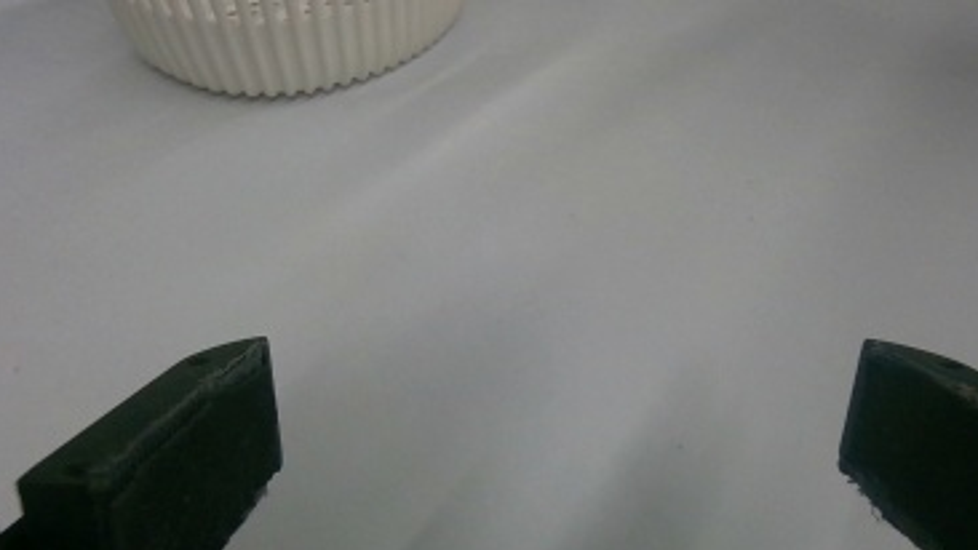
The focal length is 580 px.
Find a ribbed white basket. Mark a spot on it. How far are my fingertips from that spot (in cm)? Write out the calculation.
Where the fingertips would meet: at (560, 353), depth ≈ 11.2 cm
Ribbed white basket: at (292, 46), depth ≈ 20.6 cm
Forward = object depth − fingertip depth = 20.6 − 11.2 = 9.4 cm
Right of the fingertips ≈ -8.7 cm
Down from the fingertips ≈ -10.4 cm
Distance = √(forward² + right² + down²) = √(9.4² + (-8.7)² + (-10.4)²) = 16.5 cm
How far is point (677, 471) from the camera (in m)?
0.143
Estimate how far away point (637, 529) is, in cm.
13.3
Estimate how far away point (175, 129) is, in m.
0.213
